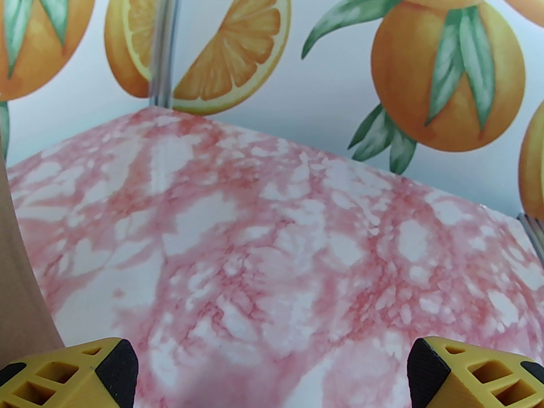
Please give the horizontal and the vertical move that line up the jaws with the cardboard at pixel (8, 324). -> 10 cm left, 0 cm down
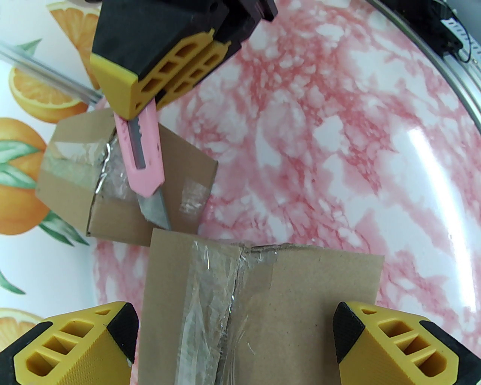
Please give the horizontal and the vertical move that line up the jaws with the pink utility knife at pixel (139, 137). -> 4 cm left, 5 cm up
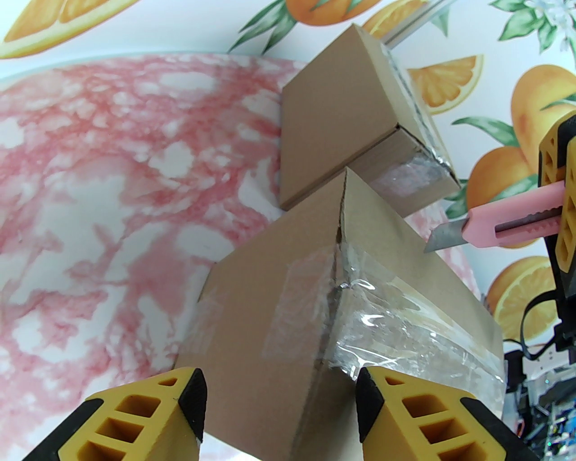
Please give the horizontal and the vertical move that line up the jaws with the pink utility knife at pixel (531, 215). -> 11 cm right, 5 cm up
